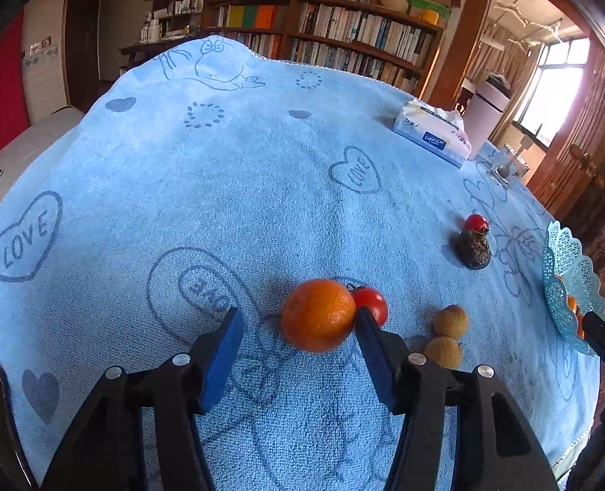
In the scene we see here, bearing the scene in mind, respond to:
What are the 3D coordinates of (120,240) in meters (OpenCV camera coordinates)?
(-0.123, -0.004, 0.132)

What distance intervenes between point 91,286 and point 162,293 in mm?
51

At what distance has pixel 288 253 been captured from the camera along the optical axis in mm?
161

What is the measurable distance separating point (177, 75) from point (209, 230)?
26.6cm

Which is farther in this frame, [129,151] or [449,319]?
[129,151]

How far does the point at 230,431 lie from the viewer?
0.088 meters

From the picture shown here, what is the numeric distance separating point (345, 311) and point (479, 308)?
149 millimetres

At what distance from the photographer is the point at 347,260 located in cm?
16.7

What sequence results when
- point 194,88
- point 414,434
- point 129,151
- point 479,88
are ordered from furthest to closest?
point 479,88 → point 194,88 → point 129,151 → point 414,434

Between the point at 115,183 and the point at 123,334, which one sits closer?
the point at 123,334

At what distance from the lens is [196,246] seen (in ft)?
0.490

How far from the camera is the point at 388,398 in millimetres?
66

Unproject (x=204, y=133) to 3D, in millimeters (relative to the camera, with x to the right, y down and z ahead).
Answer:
(-101, -117, 221)

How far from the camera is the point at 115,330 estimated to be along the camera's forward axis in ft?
0.328

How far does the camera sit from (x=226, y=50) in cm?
29.3

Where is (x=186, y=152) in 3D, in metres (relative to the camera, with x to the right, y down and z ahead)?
(-0.108, -0.087, 0.199)

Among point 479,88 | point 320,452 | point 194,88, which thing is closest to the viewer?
point 320,452

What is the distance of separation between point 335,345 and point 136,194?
17.5 cm

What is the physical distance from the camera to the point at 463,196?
0.269 m

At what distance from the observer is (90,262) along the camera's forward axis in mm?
113

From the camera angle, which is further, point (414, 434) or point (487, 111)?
point (487, 111)

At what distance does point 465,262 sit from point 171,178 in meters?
0.271

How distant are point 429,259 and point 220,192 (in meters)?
0.181
